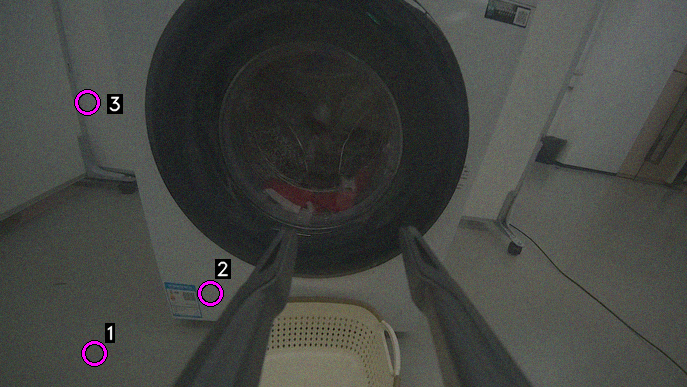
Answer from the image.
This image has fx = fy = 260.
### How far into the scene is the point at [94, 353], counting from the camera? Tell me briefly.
401 mm from the camera.

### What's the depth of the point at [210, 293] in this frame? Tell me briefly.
Maybe 442 mm.

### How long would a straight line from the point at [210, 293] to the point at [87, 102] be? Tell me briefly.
Roughly 643 mm in a straight line.

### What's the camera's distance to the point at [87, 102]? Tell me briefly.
Around 666 mm.

